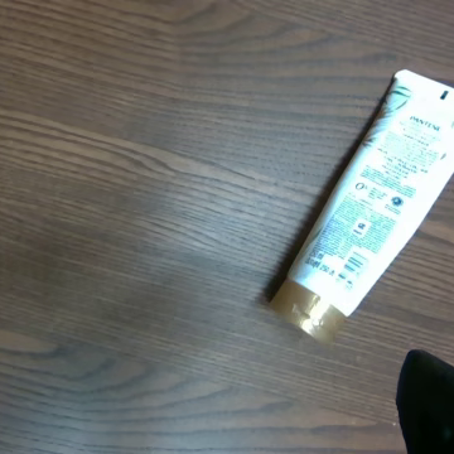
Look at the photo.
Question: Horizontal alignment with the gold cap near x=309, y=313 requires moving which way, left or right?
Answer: The gold cap near x=309, y=313? right.

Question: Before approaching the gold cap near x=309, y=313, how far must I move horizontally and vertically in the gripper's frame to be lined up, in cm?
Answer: Move the gripper 8.9 centimetres right and 9.6 centimetres down.

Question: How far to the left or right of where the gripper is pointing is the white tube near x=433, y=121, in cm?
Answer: 18.3 centimetres right or so.

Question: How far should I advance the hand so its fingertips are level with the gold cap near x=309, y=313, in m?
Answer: Estimated 0.147 metres.

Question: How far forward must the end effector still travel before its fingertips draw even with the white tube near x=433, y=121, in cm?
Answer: 22.2 centimetres from the fingertips.

